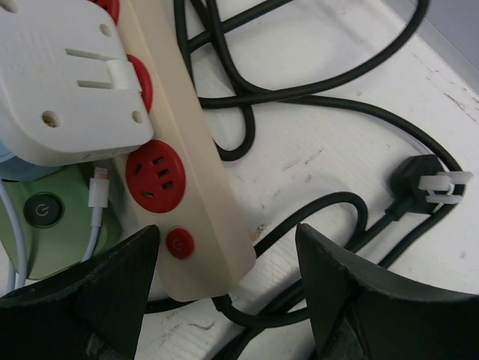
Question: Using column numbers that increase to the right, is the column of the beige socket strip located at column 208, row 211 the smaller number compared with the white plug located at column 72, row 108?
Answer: No.

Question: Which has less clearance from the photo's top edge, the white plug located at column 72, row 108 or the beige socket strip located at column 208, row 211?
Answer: The white plug.

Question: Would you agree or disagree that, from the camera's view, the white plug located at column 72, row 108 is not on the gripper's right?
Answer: Agree.

